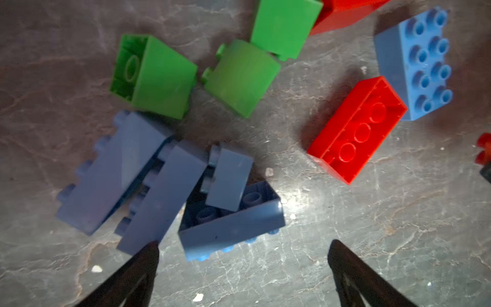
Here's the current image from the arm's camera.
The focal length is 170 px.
Which vertical direction in the image should the gripper move in to avoid contact with the green brick near [154, 77]?
a. up
b. down
b
If the gripper were moved 1 cm forward, would its fingertips pass beyond the green brick near [154, 77]?
a. No
b. Yes
a
Would advancing the gripper 3.3 cm along its pointing direction leave the fingertips short of the point level with the blue brick near [411, 46]?
a. Yes
b. No
a
Should the robot shift its gripper right or left to close the space between the gripper and the green brick near [154, 77]?
a. left
b. right
a
The green brick near [154, 77] is the destination. Which way should the blue brick near [411, 46] be pushed: left or right?
a. right
b. left
b
If the goal is to close the gap to the blue brick near [411, 46], should the gripper travel up or down in the image?
a. up
b. down
a
